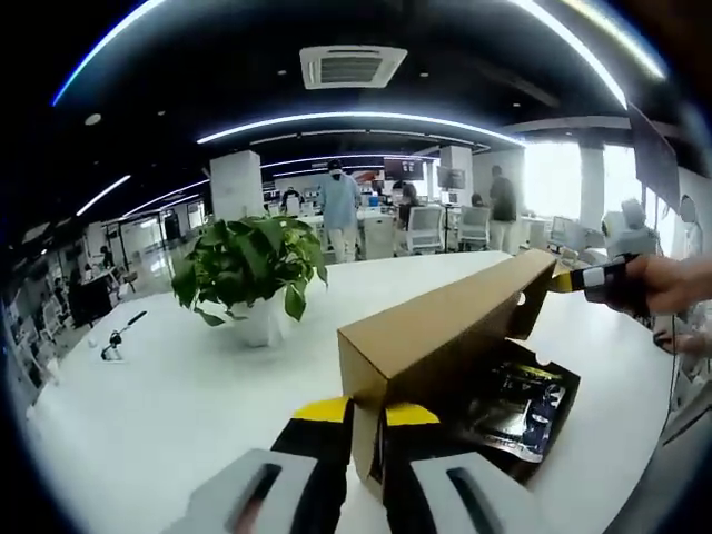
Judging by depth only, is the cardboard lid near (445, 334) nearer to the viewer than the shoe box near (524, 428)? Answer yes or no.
yes
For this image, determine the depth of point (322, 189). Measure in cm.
The depth is 258.0 centimeters.
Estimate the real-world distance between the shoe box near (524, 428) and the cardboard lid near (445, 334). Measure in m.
About 0.236 meters.
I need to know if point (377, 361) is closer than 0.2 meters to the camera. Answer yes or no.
yes
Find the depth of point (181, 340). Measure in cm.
Close to 51.1 centimeters.
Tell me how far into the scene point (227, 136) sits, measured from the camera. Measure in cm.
About 335.4 centimeters.
